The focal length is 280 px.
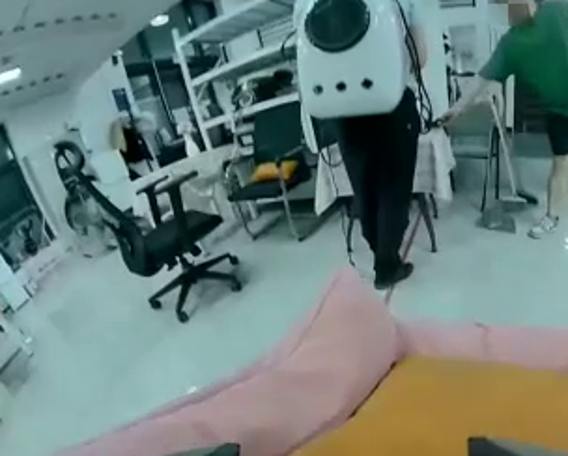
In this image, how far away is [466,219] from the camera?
175.1 cm

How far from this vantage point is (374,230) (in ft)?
4.500

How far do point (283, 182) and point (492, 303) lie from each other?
1435 mm

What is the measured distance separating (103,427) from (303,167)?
201.2 centimetres

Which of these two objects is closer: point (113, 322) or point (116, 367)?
point (116, 367)

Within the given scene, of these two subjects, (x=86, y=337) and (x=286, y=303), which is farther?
(x=86, y=337)

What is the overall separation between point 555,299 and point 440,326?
1.021 metres

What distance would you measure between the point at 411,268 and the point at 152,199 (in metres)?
1.645

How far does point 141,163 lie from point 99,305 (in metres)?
3.710

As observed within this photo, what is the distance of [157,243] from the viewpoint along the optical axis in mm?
1508

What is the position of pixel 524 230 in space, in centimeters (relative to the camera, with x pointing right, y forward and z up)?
(151.3, 144.2, 7.4)

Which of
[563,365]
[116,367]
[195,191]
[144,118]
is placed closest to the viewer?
[563,365]

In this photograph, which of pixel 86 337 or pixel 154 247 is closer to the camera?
pixel 154 247

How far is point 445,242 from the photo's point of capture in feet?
5.092

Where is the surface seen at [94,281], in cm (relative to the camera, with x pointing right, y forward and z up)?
(-201.5, 282.4, -44.9)

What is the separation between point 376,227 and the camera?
1355 mm

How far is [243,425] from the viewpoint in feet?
0.636

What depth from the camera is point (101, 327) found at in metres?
1.879

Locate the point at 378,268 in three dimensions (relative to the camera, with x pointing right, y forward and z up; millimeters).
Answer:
(449, 1301, -182)

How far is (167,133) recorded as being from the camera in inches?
238.87

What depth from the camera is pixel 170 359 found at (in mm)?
1322

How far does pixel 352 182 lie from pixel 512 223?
1.206m

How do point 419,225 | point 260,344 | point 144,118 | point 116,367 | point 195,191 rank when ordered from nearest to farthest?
point 260,344 → point 116,367 → point 419,225 → point 195,191 → point 144,118
